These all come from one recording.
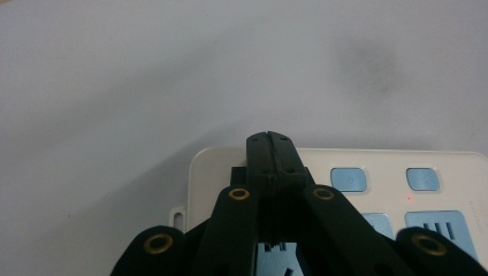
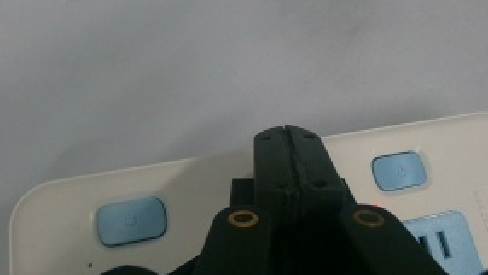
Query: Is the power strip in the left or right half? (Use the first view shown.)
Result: right
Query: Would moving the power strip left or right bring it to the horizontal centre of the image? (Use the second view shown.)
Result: left
